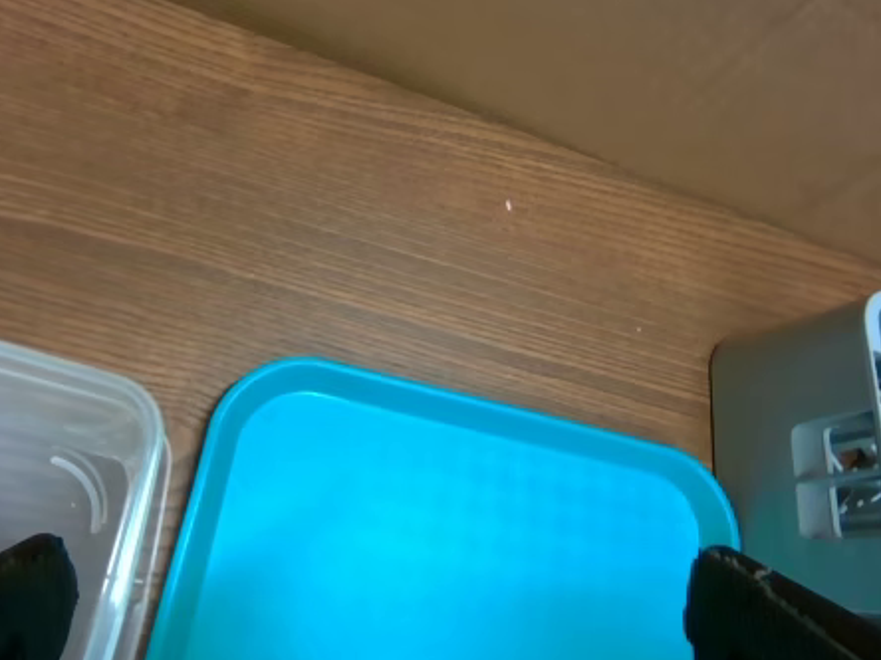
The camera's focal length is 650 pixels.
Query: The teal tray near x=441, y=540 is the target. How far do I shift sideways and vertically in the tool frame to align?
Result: To line the gripper up with the teal tray near x=441, y=540 in its own frame, it should move 0.031 m to the right and 0.165 m down.
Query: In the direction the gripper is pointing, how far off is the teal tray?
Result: Something like 0.183 m.
